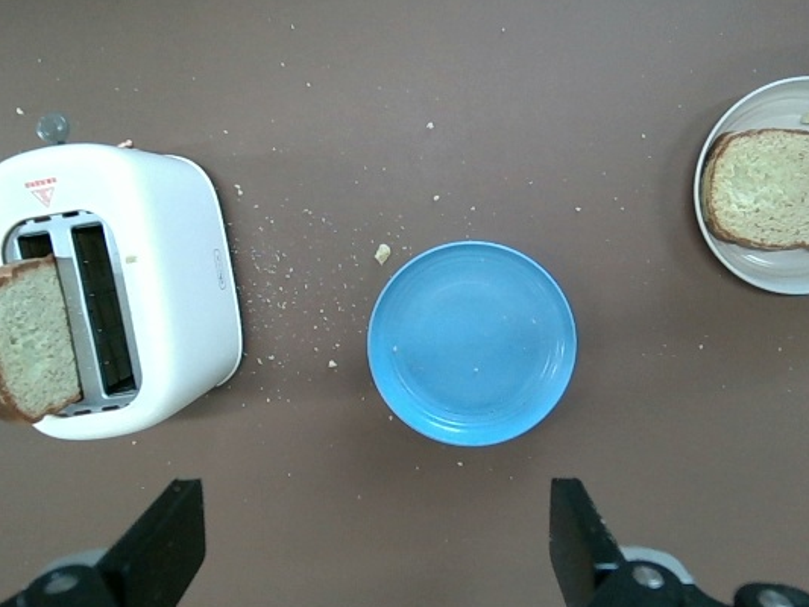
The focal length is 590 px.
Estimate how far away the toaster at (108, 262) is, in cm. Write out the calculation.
True size ≈ 21.4 cm
Edge pixels: (78, 143), (149, 426)
Size in the image = sqrt((149 - 78)^2 + (426 - 143)^2) = 292 px
Depth = focal length * true size / size in the image = 590 * 21.4 / 292 = 43.2 cm
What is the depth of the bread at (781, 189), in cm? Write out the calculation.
True size ≈ 10.9 cm
Edge pixels: (778, 248), (786, 129)
Size in the image = sqrt((786 - 778)^2 + (248 - 129)^2) = 119 px
Depth = focal length * true size / size in the image = 590 * 10.9 / 119 = 54.0 cm
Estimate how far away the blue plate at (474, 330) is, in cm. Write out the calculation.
True size ≈ 19.8 cm
Edge pixels: (368, 343), (576, 343)
Size in the image = 576 - 368 = 208 px
Depth = focal length * true size / size in the image = 590 * 19.8 / 208 = 56.2 cm
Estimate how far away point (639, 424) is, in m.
0.58
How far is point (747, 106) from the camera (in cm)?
54.2
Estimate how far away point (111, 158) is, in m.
0.43
